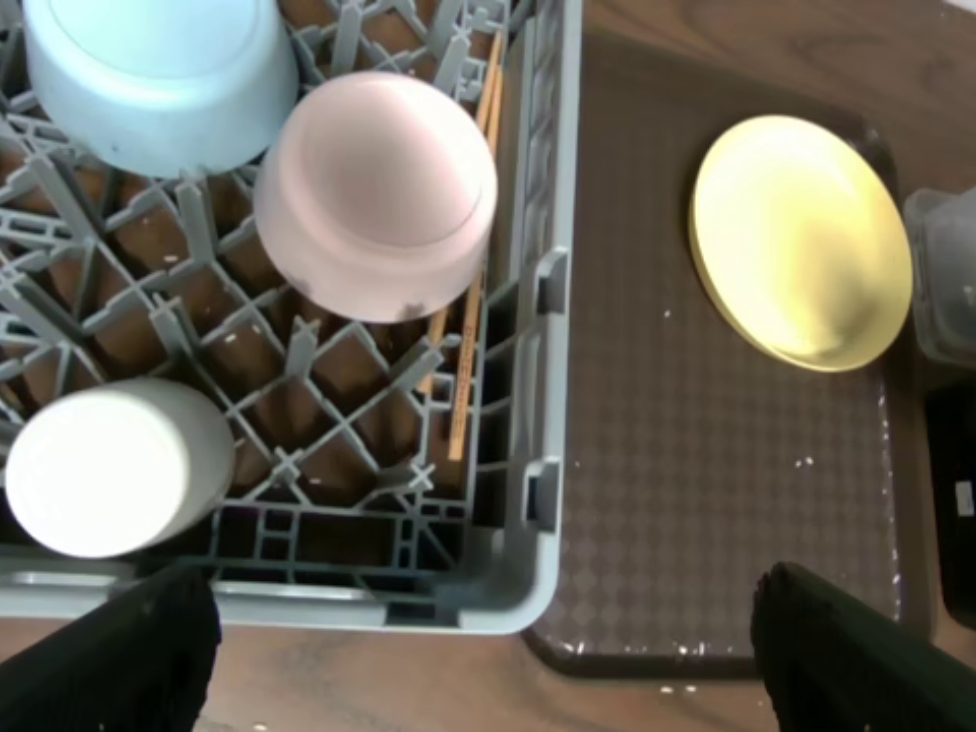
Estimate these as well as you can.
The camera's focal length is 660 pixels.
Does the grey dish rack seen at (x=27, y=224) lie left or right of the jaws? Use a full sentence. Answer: Horizontally, the grey dish rack seen at (x=27, y=224) is offset from the gripper to the left.
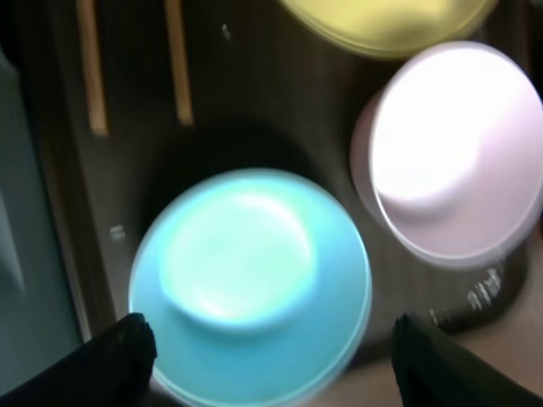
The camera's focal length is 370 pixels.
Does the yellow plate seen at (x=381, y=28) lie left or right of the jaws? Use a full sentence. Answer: Horizontally, the yellow plate seen at (x=381, y=28) is offset from the gripper to the right.
